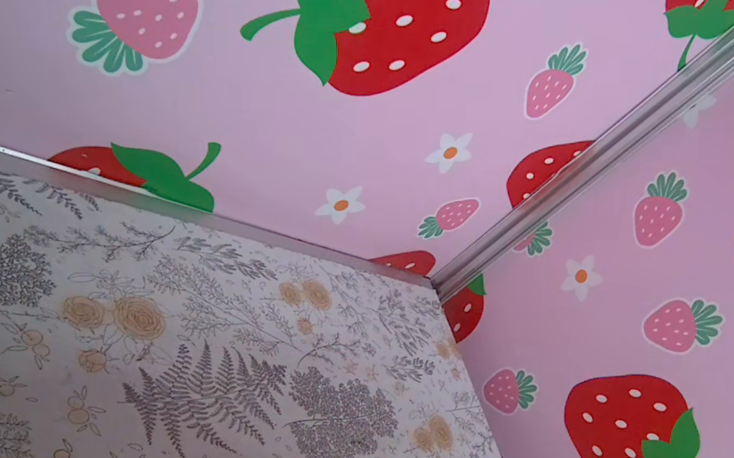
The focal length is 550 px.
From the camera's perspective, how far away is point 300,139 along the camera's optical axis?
62.0 centimetres

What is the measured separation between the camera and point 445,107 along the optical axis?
650 millimetres

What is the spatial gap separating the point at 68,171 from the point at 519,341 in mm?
588

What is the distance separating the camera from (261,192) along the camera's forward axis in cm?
65.8

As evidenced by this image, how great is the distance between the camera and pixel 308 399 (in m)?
0.55

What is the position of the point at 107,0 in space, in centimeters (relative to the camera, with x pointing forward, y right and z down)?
(47.4, -18.0, -14.8)

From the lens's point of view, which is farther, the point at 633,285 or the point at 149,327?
the point at 633,285

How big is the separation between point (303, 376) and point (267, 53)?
0.28 metres

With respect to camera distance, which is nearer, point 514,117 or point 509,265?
point 514,117

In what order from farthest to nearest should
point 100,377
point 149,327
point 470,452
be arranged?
1. point 470,452
2. point 149,327
3. point 100,377

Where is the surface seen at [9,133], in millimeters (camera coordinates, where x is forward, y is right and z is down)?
(526, -281, -65)

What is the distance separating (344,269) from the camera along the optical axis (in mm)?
732

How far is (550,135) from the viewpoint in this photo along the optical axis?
73.6cm

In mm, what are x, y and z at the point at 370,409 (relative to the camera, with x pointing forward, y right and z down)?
(603, 4, 190)

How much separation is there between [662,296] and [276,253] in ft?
1.61

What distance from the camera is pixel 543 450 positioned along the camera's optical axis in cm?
74.0

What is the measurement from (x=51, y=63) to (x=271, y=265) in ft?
0.81

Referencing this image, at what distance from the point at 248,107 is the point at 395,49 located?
149 mm

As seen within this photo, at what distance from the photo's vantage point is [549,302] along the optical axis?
792mm

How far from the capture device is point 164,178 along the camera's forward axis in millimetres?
607

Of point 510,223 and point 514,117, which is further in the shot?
point 510,223

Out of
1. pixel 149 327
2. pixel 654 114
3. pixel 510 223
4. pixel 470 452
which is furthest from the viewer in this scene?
pixel 510 223

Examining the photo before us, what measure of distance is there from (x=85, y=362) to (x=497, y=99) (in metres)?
0.48
